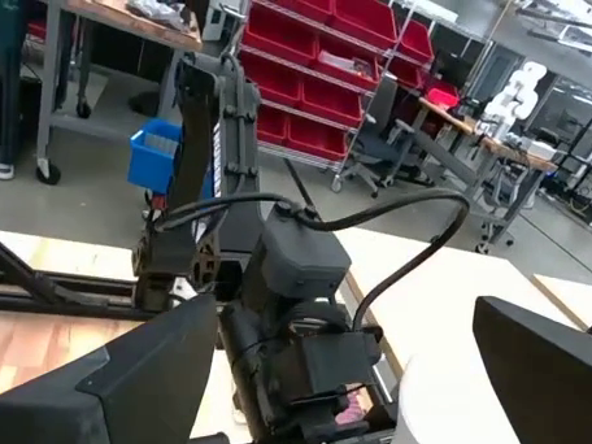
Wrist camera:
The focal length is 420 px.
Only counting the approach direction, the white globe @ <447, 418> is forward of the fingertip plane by 2.4 cm.
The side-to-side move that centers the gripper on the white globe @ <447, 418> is 4.2 cm right.
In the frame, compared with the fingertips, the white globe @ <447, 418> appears lower.
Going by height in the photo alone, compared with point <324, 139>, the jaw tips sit lower.
